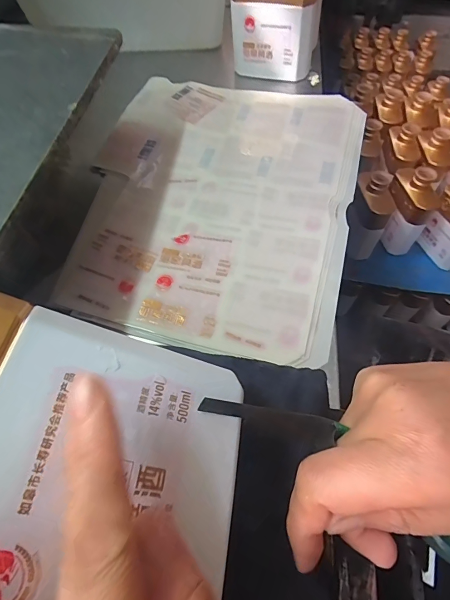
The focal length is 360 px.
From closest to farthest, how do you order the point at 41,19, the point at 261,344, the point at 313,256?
the point at 261,344 → the point at 313,256 → the point at 41,19

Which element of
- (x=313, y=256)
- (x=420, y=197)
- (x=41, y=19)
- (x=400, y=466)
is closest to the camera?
(x=400, y=466)

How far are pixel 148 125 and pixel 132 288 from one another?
0.259m

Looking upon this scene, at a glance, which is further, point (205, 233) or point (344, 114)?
point (344, 114)

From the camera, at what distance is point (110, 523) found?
0.089m

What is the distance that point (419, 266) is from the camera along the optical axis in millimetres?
762

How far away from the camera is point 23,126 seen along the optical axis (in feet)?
0.963

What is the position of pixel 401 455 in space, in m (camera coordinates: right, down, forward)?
(0.061, 0.054, 0.124)

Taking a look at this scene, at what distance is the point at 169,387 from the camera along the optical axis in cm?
13.9

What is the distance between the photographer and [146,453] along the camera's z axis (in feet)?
0.415

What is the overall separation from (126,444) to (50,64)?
377 mm

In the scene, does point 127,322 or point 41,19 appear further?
point 41,19

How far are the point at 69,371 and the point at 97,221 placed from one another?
1.001 feet

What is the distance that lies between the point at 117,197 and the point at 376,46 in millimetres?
1421

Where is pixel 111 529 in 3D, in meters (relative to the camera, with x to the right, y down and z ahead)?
(-0.028, 0.057, 0.089)

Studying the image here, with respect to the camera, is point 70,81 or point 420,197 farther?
point 420,197

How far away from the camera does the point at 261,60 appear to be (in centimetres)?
51.3

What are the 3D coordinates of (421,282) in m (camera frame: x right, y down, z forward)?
(0.403, -0.036, 0.737)

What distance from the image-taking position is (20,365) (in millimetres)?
118

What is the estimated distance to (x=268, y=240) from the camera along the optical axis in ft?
1.230

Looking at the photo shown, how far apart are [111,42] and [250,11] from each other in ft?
0.694

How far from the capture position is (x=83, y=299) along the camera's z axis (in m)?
0.342

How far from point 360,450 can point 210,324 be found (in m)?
0.210
